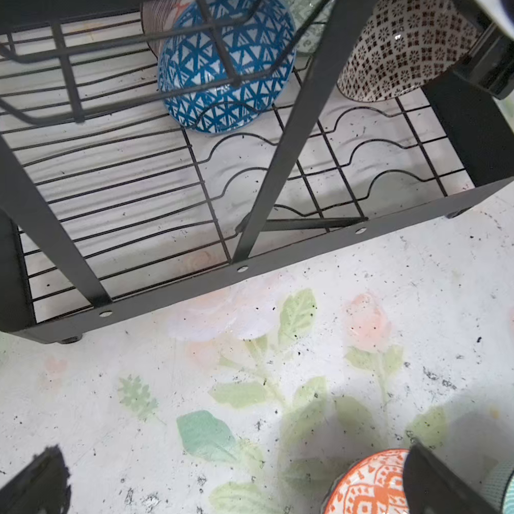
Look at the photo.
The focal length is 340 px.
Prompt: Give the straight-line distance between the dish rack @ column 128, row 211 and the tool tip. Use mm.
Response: 250

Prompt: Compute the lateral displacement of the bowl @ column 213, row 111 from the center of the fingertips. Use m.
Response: 0.018 left

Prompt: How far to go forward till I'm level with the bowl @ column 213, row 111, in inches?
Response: 11.5

